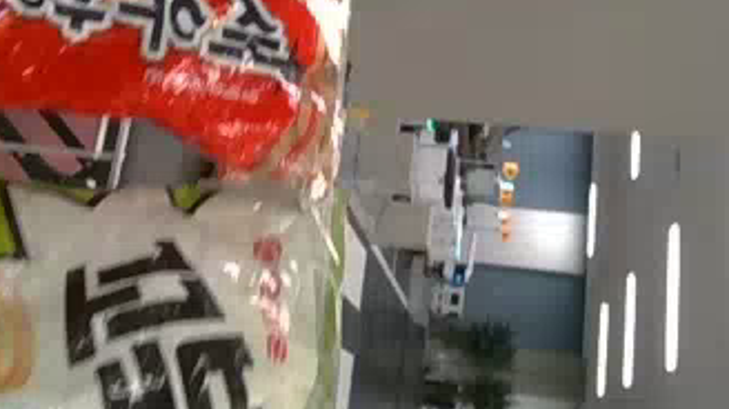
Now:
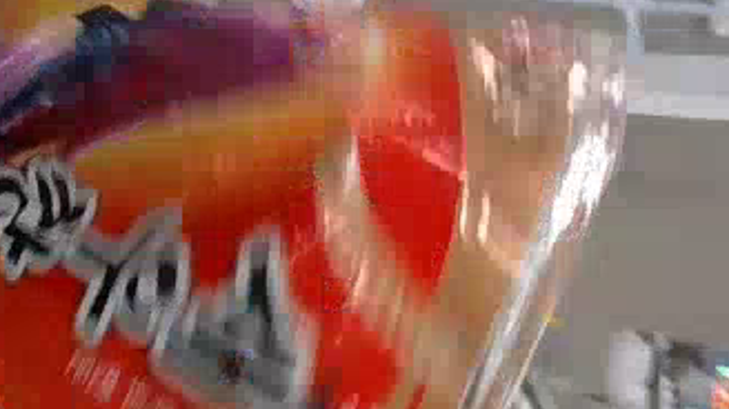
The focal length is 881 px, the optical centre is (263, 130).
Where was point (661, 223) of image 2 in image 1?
[456, 14]
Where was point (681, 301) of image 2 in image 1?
[473, 86]
